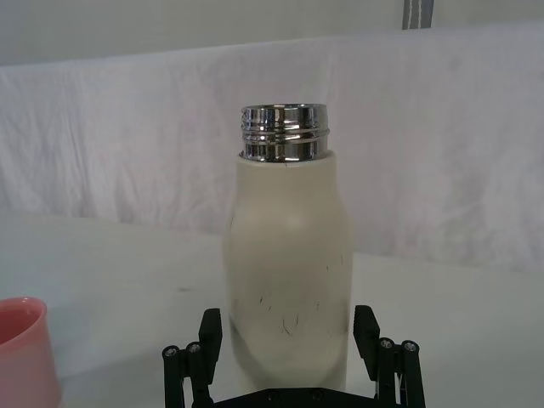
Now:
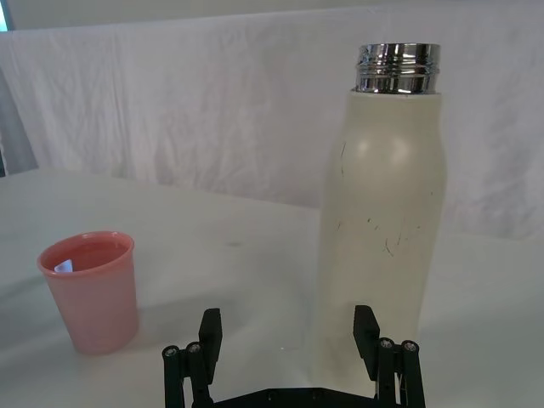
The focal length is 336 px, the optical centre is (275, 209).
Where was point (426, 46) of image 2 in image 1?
[308, 109]
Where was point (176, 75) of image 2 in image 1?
[131, 111]
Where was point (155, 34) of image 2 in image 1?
[107, 71]
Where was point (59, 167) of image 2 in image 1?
[17, 207]
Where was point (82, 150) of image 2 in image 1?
[40, 189]
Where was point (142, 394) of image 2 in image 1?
out of view
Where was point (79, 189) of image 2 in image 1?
[33, 231]
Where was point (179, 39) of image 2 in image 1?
[132, 75]
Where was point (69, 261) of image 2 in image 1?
out of view
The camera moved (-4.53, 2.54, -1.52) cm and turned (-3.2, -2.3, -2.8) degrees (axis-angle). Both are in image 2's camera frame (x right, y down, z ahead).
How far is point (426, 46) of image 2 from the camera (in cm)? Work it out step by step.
Match in image 1: (308, 109)
Lens distortion: small
With the camera's turn undone = (308, 109) rotated by (3.2, 2.3, 2.8) degrees = (328, 90)
Shift in x = 328 - 426 = -98 px
Pixels from centre = 328 - 275 = 53 px
Depth = (focal length × move right - pixels from centre × move ahead) / shift = (336 × (-4.53) - 53 × (-1.52)) / (-98) = (-1522.08 - (-80.56)) / (-98) = -1441.52 / (-98) = 14.7 cm
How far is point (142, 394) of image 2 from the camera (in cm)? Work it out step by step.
Match in image 1: out of view, so can't triangulate
Depth by eye ≈ 23.6 cm
